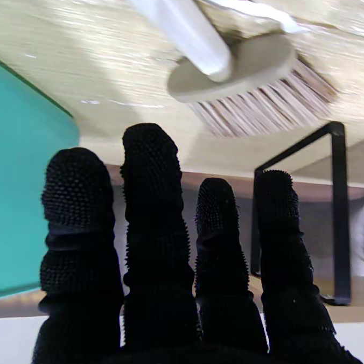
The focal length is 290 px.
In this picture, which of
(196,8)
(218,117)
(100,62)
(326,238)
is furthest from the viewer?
(326,238)

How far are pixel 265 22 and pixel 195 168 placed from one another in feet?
0.960

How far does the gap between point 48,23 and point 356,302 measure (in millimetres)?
307

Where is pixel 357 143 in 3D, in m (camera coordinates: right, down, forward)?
(0.178, -0.039, 0.283)

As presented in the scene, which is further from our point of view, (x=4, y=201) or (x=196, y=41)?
(x=4, y=201)

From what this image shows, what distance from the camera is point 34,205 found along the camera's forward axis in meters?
0.222

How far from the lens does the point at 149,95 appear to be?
0.732 feet

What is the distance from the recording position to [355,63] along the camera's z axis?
163mm

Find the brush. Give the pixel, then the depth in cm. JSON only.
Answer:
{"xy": [234, 79], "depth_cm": 15.1}

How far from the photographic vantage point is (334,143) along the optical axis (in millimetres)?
239

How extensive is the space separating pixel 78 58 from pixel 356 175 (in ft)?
1.272

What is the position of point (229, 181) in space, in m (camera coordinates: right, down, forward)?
(0.079, -0.001, 0.478)

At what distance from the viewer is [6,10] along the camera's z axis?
150mm

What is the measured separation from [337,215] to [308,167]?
16.3 cm

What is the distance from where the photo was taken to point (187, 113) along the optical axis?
0.811 feet

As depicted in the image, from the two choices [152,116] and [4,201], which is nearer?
[4,201]

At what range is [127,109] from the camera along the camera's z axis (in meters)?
0.250

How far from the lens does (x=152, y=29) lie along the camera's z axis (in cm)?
15.3
